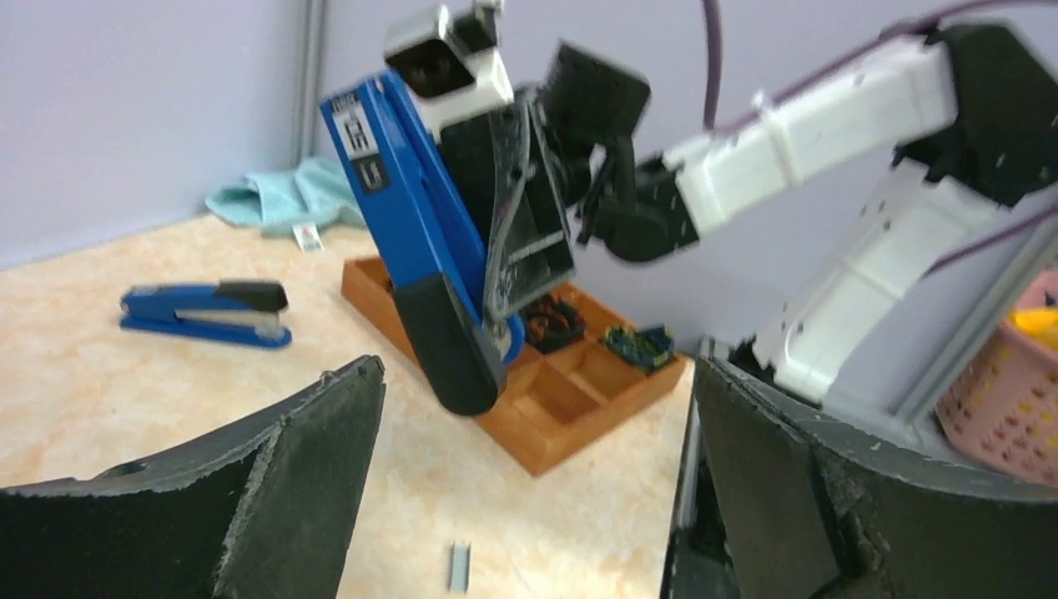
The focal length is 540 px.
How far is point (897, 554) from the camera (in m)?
0.066
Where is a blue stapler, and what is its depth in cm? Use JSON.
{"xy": [230, 311], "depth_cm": 52.9}
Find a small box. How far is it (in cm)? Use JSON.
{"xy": [578, 392], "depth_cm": 55.5}
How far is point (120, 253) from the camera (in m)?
0.616
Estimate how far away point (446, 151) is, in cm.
31.2
